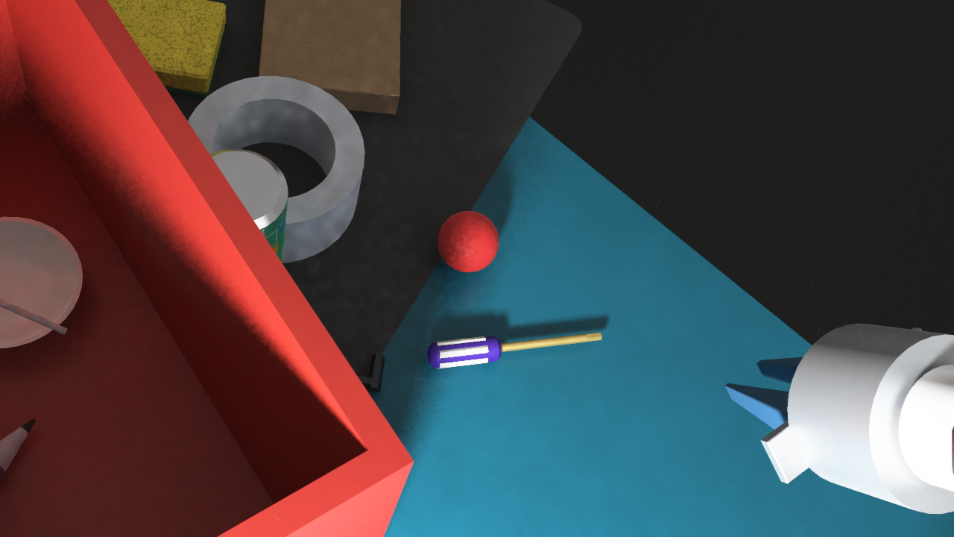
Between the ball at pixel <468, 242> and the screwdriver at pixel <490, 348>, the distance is 6.9 cm.
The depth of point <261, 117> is 76.0 cm.
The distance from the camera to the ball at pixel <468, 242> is 73.3 cm.
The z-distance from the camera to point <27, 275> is 69.8 cm.
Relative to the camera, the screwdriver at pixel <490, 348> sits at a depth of 72.3 cm.
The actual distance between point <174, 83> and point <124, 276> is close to 14.5 cm.
